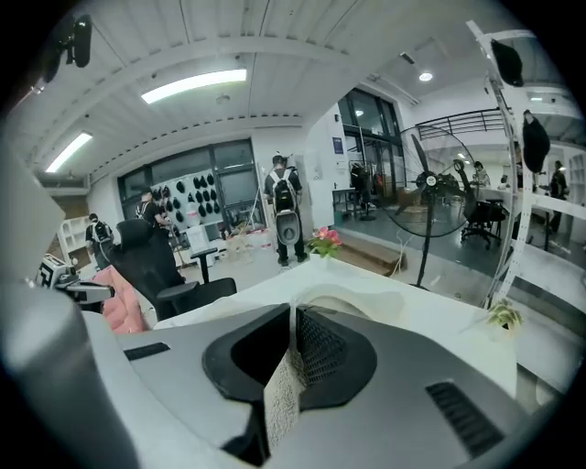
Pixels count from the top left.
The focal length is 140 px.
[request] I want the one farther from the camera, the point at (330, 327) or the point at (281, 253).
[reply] the point at (281, 253)
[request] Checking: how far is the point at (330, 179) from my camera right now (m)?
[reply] 3.22 m
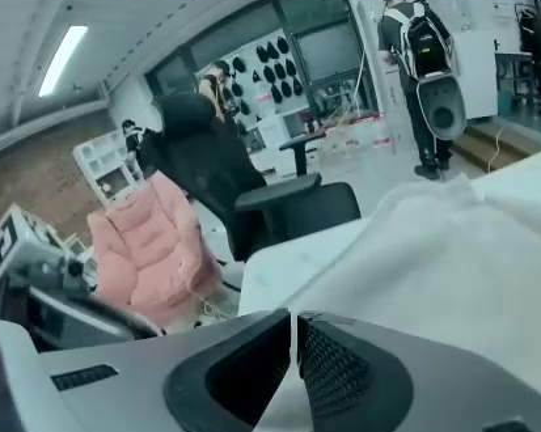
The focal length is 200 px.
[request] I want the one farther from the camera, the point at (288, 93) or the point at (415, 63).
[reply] the point at (288, 93)
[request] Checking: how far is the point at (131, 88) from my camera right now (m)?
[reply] 2.88 m
